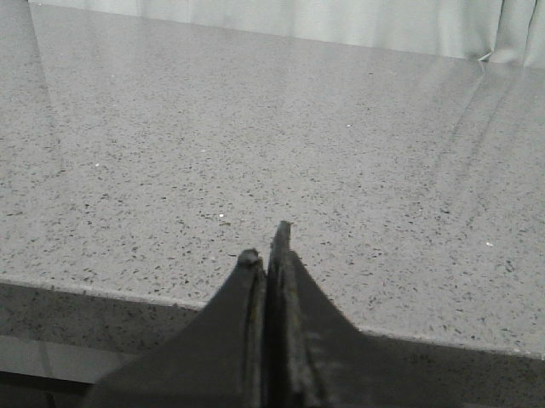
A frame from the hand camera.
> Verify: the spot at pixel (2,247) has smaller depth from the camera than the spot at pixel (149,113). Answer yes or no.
yes
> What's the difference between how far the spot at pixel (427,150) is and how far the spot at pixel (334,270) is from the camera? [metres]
approximately 0.150 m
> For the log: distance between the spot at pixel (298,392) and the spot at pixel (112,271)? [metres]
approximately 0.157 m
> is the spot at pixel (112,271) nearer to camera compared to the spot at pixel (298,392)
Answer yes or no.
no
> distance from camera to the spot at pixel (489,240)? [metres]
approximately 0.254 m
